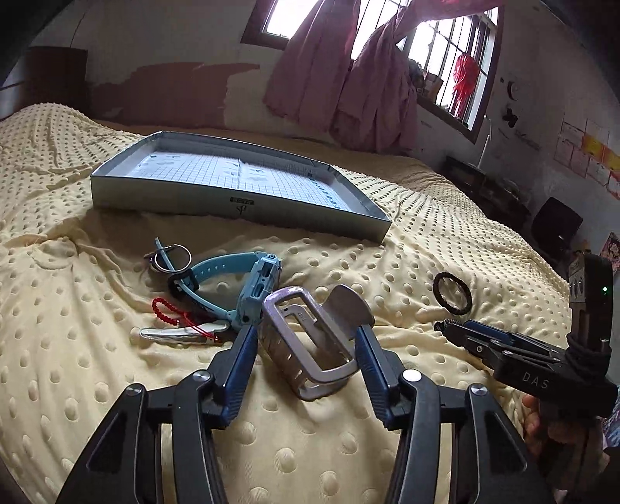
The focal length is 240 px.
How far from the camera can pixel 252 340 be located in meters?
0.105

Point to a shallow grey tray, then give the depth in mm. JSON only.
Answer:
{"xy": [233, 199], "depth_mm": 207}

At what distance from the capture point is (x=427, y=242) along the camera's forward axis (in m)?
0.345

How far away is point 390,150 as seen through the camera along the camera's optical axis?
1.240 meters

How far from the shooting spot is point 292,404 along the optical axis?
0.322 ft

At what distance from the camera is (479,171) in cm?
111.8

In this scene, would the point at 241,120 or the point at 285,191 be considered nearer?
the point at 285,191

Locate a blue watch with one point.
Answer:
(240, 287)

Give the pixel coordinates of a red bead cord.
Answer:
(170,312)

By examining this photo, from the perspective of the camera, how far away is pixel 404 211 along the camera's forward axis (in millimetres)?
434

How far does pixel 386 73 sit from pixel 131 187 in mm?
1391

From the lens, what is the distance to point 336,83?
3.008ft

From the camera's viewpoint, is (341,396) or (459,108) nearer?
(341,396)

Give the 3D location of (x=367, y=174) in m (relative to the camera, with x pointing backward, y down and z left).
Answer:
(-0.986, -0.429, -0.276)

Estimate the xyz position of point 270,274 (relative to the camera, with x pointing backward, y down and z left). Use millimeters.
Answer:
(-150, 3, 23)

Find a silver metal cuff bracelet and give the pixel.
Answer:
(310, 341)

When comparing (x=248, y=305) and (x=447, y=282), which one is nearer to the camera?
(x=248, y=305)

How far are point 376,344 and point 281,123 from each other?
1235mm

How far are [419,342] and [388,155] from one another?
4.211 feet

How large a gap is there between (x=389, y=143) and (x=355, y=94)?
370 millimetres

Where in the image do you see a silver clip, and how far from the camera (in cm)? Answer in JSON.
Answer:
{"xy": [174, 334], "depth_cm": 12.2}

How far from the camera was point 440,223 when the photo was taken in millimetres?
436
